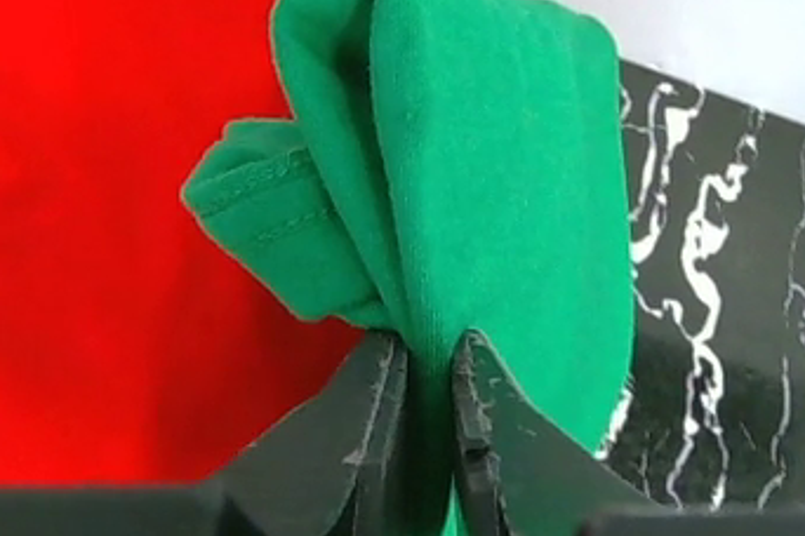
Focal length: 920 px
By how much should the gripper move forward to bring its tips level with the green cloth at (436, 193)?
Roughly 0.8 cm
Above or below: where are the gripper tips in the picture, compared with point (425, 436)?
Above
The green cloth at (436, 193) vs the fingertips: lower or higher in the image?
Higher
